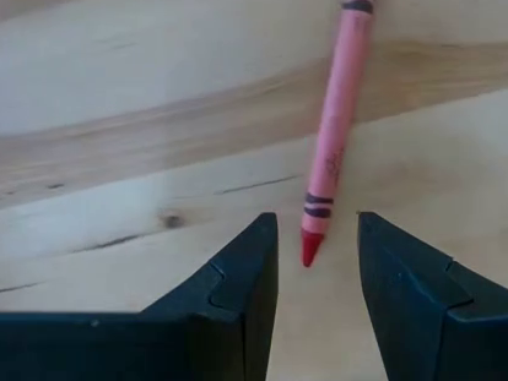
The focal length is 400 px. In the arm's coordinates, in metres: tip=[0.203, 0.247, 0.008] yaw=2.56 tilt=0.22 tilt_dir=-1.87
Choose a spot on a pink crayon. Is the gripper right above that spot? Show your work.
Pink crayon: pixel (351, 45)
Spot straight below the gripper: (320, 219)
Offset right in the image ≈ 0.009 m
Offset up in the image ≈ 0.052 m
Image right, in the arm's axes = (cos(yaw), sin(yaw)) = (cos(2.56), sin(2.56)) = (-0.836, 0.549)
Image up, in the arm's axes = (-sin(yaw), cos(yaw)) = (-0.549, -0.836)
Move = offset right × image right + offset up × image up = 0.009 × (-0.836, 0.549) + 0.052 × (-0.549, -0.836) = (-0.036, -0.039) m
New position = tip + move = (0.203, 0.247) + (-0.036, -0.039) = (0.167, 0.208) m
Length of the move = √((-0.036)² + (-0.039)²) = 0.053 m
Lined up (within 0.02 m)? 0.053 ≥ 0.02, so no
